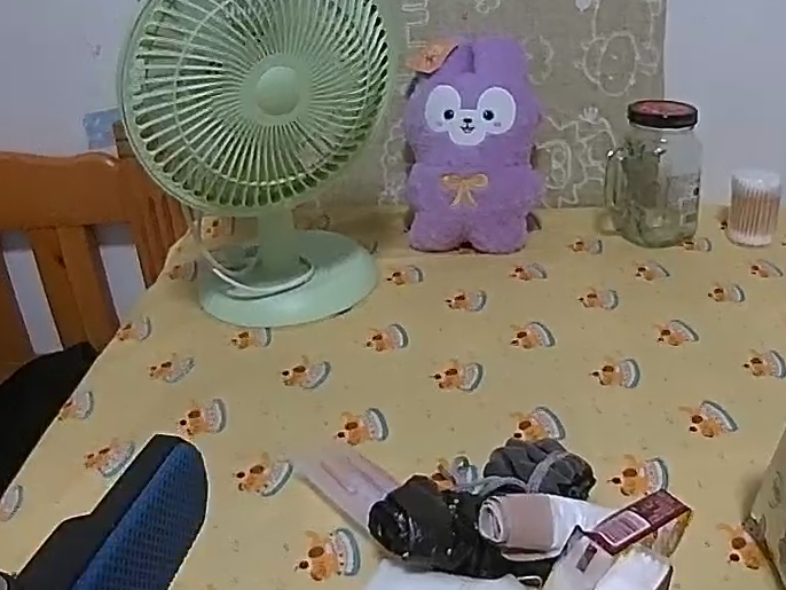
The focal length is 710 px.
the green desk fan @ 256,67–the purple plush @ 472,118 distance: 10.7 in.
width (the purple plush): 4.8 in.
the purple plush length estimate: 8.6 in.
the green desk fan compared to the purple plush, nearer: The green desk fan.
